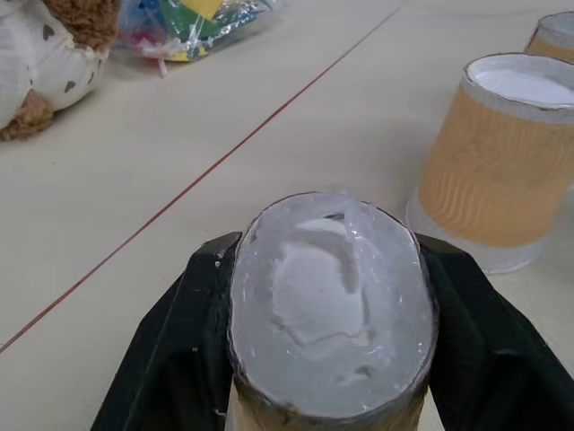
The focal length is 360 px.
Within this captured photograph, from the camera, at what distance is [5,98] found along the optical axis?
9.47 inches

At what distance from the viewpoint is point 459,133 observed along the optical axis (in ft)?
0.505

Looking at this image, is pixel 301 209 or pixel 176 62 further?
pixel 176 62

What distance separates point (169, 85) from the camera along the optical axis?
33.9 centimetres

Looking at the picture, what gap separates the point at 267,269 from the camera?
0.237ft

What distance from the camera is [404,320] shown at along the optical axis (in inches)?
2.59

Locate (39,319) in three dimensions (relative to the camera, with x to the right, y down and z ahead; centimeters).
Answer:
(-11.9, 4.9, 16.8)

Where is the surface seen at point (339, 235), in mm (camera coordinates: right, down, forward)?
(11, 4, 76)

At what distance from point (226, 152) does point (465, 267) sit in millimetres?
213

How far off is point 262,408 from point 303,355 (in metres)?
0.011

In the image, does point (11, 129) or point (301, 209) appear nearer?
point (301, 209)

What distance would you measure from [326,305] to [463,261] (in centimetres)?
3.0

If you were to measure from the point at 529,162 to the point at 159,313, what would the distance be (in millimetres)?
150

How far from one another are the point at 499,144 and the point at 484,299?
10.5cm

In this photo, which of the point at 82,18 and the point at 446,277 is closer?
the point at 446,277

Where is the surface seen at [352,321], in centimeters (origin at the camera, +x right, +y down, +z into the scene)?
(1.2, 1.9, 6.5)

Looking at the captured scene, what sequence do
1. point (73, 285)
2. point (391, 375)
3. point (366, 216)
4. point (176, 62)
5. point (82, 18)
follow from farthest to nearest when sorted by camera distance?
point (176, 62) > point (82, 18) > point (73, 285) > point (366, 216) > point (391, 375)

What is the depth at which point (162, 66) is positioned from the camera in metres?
0.352

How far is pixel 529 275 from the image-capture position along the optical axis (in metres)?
0.179

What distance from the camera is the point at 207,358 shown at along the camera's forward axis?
0.190 feet

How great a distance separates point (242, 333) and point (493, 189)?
5.36 inches

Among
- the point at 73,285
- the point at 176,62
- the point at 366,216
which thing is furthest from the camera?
the point at 176,62

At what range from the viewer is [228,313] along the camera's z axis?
0.224ft
